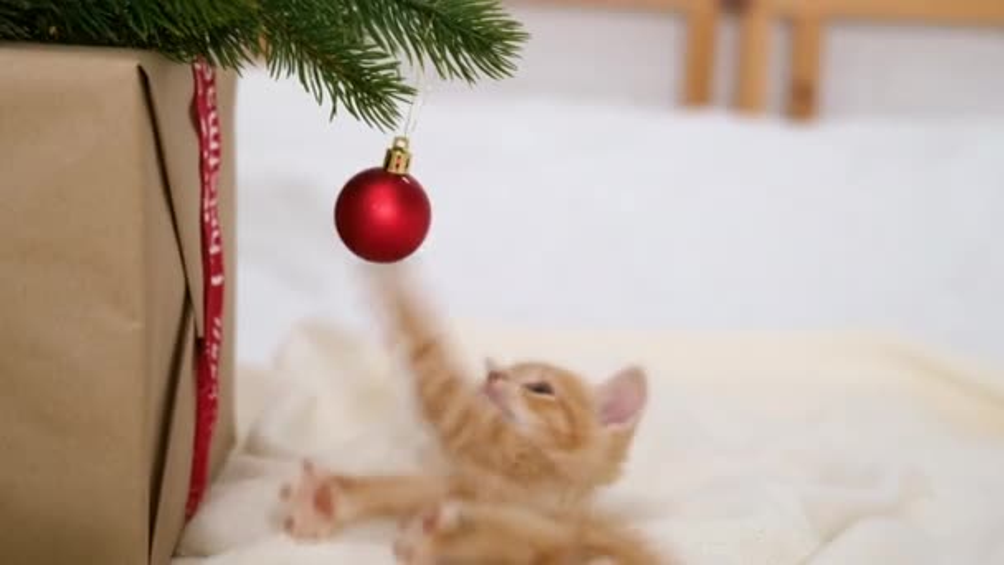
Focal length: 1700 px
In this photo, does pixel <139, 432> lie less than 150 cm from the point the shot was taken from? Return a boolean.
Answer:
True
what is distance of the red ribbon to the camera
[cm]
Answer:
Roughly 76 cm from the viewpoint.
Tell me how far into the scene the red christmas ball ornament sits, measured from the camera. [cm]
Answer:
The depth is 71 cm.
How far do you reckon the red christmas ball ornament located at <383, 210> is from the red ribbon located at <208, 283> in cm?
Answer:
The distance is about 10 cm.
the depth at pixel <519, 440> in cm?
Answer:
I'd estimate 77 cm.
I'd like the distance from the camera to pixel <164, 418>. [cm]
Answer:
It's about 73 cm away.
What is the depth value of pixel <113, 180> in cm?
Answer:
Maybe 67 cm.
